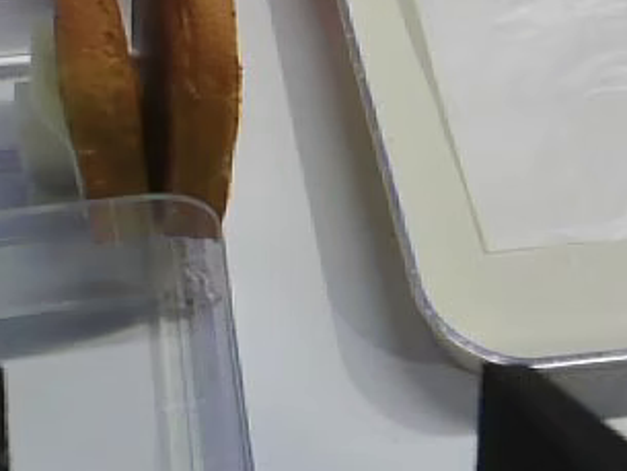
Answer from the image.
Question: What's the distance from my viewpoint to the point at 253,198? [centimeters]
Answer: 34

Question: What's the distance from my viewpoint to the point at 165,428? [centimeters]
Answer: 29

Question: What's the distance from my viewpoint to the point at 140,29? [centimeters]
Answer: 29

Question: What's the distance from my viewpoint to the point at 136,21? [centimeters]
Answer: 30

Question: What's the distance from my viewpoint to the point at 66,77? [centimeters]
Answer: 25

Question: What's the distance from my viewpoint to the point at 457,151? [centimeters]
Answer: 35

